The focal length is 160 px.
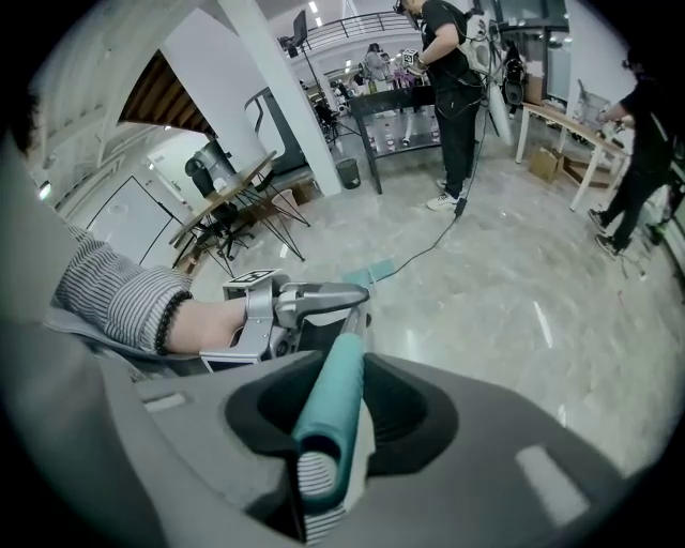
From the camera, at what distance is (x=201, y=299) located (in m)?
1.592

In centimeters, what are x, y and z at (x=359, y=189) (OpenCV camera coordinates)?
(16.5, -88.9, 164.1)

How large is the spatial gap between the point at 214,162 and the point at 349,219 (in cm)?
279.5

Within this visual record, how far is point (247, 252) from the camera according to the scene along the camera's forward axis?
1712 mm

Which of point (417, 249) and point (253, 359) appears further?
point (417, 249)

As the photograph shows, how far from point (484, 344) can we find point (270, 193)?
2.363m

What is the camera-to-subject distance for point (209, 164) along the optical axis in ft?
6.616

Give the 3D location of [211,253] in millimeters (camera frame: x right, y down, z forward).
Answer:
(-2068, -289, 2098)

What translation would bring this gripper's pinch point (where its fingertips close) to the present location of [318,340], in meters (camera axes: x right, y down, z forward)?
(-0.027, 0.041, 0.100)

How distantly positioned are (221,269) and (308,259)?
1355mm

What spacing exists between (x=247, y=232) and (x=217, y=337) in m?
2.069

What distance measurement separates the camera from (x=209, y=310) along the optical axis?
13.9 centimetres

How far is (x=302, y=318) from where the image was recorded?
188mm

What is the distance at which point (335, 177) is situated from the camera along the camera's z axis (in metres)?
1.595

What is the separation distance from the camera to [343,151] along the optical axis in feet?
5.146

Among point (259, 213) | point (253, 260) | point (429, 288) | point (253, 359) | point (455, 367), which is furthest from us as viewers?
point (259, 213)

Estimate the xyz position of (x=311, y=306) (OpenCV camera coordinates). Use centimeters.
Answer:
(-3.7, 4.1, 18.3)

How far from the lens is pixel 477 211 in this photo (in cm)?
100.9

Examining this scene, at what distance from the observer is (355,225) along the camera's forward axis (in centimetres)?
133.7

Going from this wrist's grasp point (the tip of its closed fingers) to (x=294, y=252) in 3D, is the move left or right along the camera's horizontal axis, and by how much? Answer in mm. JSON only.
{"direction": "left", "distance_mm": 392}

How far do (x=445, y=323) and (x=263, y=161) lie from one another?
1443mm

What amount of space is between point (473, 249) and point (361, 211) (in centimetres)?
96.1

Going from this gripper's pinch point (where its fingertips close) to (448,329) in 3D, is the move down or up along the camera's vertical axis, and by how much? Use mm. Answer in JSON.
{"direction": "down", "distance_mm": 238}

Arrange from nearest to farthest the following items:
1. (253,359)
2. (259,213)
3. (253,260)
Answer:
1. (253,359)
2. (253,260)
3. (259,213)

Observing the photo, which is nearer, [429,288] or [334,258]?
[429,288]

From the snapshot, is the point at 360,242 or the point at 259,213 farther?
the point at 259,213

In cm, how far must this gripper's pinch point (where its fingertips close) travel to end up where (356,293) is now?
9.7
